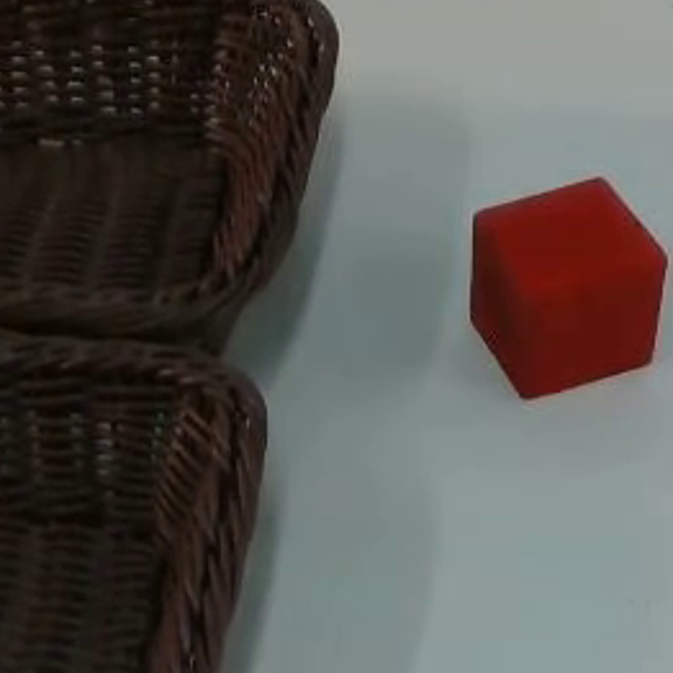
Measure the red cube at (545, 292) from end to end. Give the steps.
Real span: about 7.3 cm
Opposite edges: (470, 313), (666, 261)
Apparent span = sqrt((666 - 470)^2 + (313 - 261)^2) = 203 px
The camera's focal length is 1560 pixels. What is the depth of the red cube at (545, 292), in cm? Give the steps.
Depth = focal length * real span / apparent span = 1560 * 7.3 / 203 = 56.1 cm
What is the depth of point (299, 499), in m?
0.518
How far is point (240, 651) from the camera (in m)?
0.478
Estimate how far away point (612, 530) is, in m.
0.500
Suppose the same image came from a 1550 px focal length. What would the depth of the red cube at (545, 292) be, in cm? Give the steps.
Depth = focal length * real span / apparent span = 1550 * 7.3 / 203 = 55.7 cm
